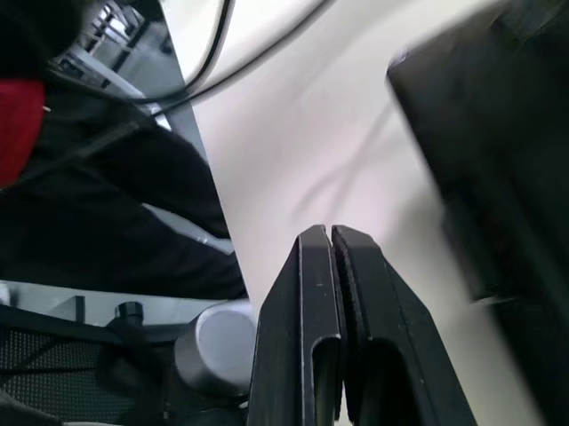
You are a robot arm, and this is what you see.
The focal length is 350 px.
| proximity winner point column 350, row 409 vs point column 287, row 215 | point column 350, row 409 |
| point column 341, row 186 depth value (inches) | 7 |
| range to point column 298, row 87 (inches) | 8 |
| point column 294, row 248 depth estimate (inches) | 3 |
| camera proximity point column 380, row 273 vs point column 191, row 358 | point column 380, row 273 |
